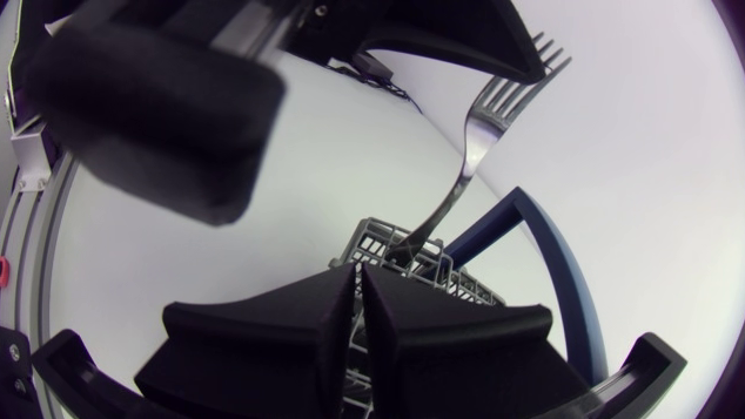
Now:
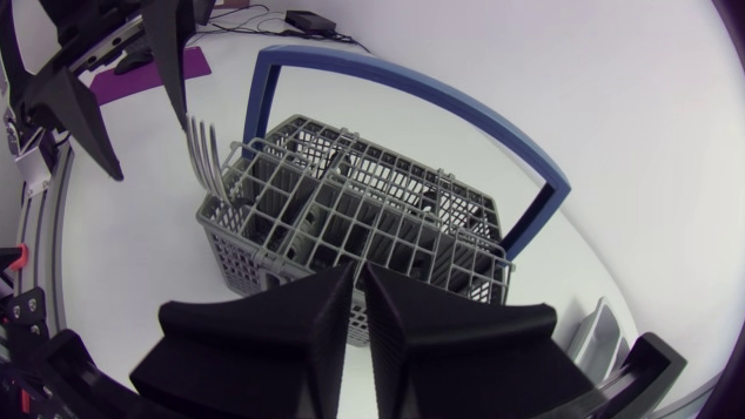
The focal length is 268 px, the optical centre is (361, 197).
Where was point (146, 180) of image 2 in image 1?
[171, 223]
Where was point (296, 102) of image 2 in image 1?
[355, 164]
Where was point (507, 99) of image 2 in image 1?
[553, 199]
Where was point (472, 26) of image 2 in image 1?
[537, 117]
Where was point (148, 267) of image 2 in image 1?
hidden
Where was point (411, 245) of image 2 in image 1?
hidden
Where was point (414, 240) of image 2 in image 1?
hidden
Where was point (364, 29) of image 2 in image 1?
[420, 89]
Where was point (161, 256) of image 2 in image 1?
hidden
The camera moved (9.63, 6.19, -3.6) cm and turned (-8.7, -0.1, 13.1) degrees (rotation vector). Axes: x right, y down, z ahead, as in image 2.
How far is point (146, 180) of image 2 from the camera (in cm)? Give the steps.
Same point in image 1: (171, 223)
Lens distortion: too large to triangulate
Estimated depth ≈ 27.8 cm
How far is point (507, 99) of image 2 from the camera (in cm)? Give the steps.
Same point in image 1: (553, 199)
Lens distortion: too large to triangulate
Estimated depth ≈ 57.2 cm
